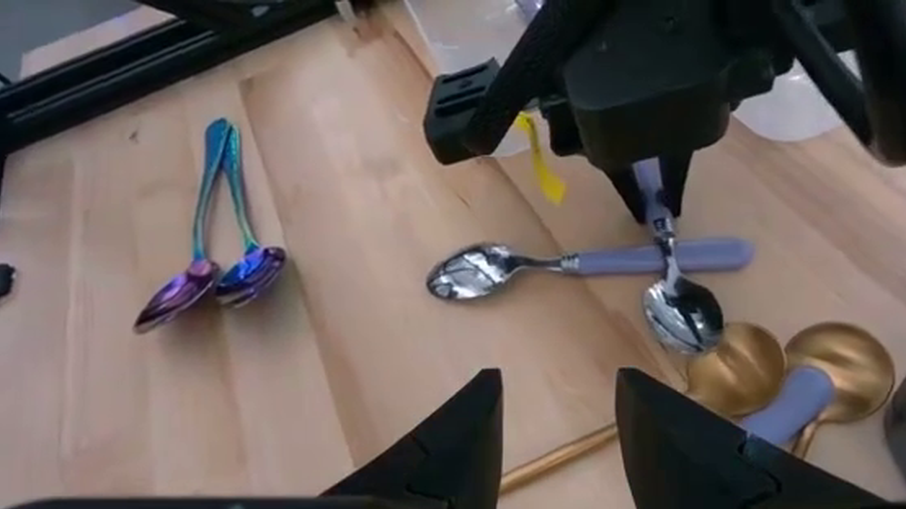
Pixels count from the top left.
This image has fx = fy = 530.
1. Horizontal and vertical move so the jaws point at the lilac handle seen at (776, 423)?
9.4 centimetres to the right and 6.7 centimetres down in the gripper's own frame.
2. Does reaching the gold spoon seen at (834, 348) mean moving the hand left or right?
Right, I think.
3. Tell me whether the jaws would still fall short of the lilac handle seen at (776, 423) once pushed 19 centimetres along their axis.
No
4. How far must the jaws travel forward to reach the level of the gold spoon seen at (834, 348)?
Approx. 10.3 centimetres.
